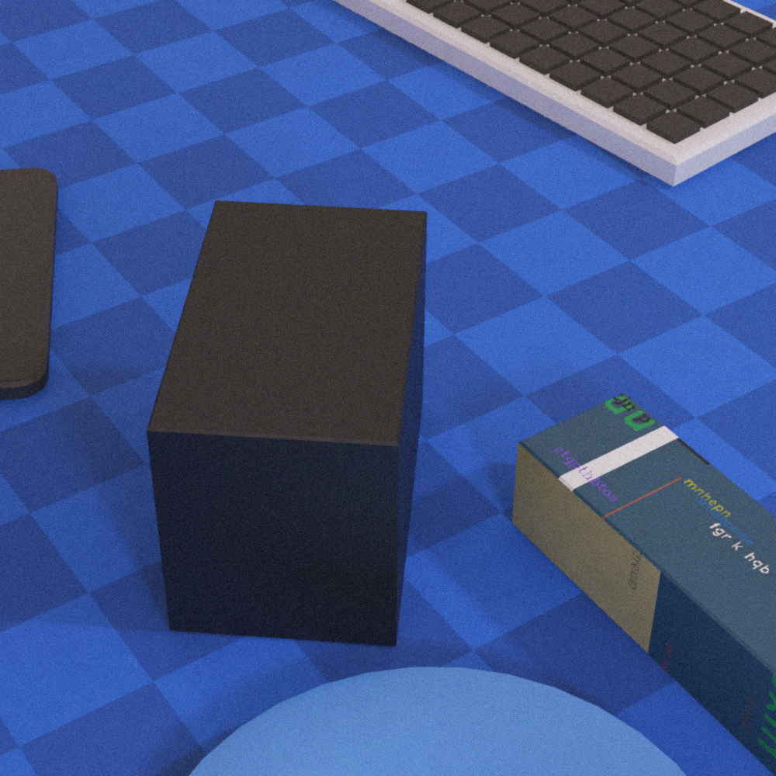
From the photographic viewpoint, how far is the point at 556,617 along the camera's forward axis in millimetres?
507

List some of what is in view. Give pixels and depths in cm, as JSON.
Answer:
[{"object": "box", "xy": [292, 424], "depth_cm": 45.1}]

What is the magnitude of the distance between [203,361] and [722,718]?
0.179 meters

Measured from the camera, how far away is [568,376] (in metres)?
0.596

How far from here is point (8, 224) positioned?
0.653 metres

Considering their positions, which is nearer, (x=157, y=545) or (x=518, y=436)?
(x=157, y=545)

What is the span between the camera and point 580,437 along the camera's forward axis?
0.515 meters

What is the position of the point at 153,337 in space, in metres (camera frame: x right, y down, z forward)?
(-0.086, -0.018, 0.612)

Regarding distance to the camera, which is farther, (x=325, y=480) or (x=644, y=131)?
(x=644, y=131)

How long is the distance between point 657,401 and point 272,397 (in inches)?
7.04

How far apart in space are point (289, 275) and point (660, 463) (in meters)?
0.126

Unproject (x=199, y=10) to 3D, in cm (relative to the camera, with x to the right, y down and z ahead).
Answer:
(-9.2, -18.4, 81.0)

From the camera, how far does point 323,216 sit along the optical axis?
1.732ft

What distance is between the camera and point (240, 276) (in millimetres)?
503

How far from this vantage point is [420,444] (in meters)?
0.567

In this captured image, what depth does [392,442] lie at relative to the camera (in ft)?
1.461

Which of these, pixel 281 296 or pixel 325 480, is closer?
pixel 325 480

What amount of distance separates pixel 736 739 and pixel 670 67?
358 mm
